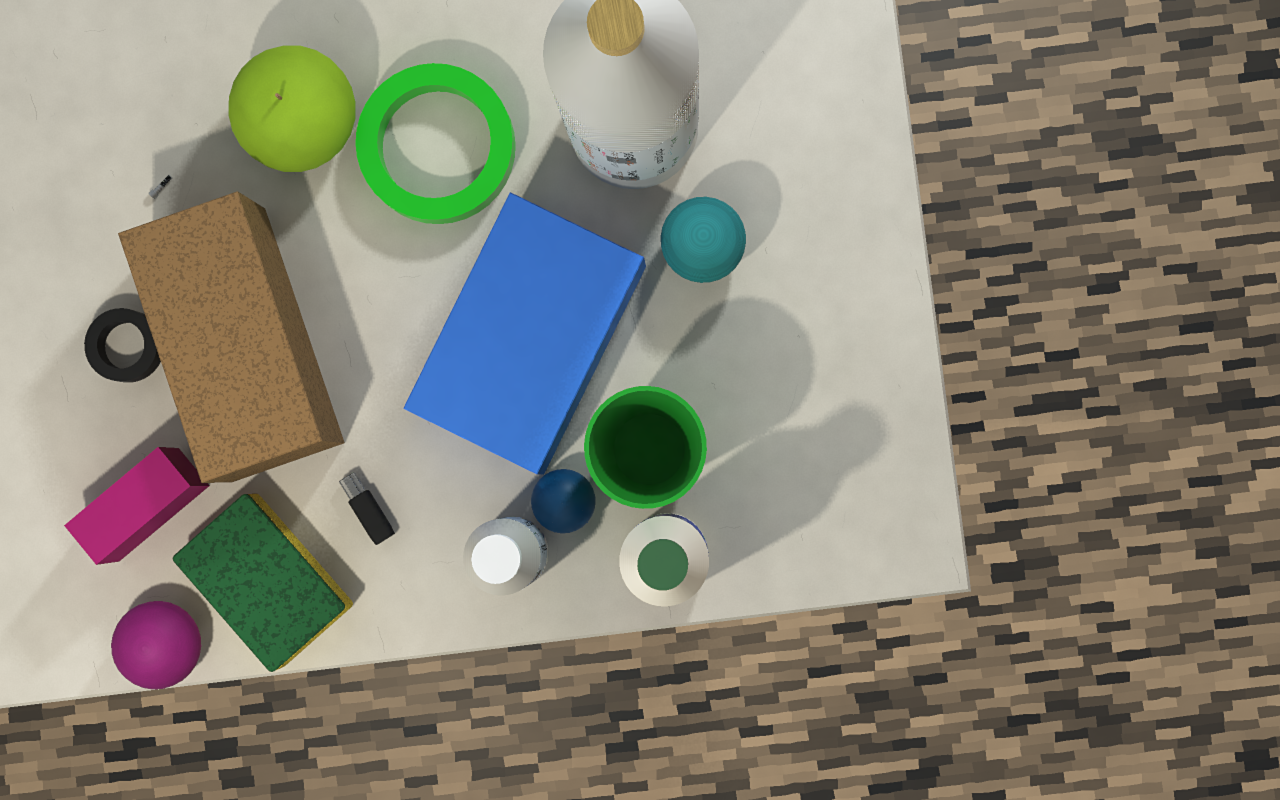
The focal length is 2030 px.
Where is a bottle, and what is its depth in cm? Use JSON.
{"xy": [664, 560], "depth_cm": 119.4}
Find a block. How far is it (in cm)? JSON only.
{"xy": [136, 505], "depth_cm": 132.3}
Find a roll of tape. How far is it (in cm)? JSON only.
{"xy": [99, 352], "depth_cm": 136.6}
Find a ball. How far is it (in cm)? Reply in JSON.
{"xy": [156, 645], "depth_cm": 131.5}
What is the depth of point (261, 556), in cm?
133.6
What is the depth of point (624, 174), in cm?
131.0
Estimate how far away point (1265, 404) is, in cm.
195.8
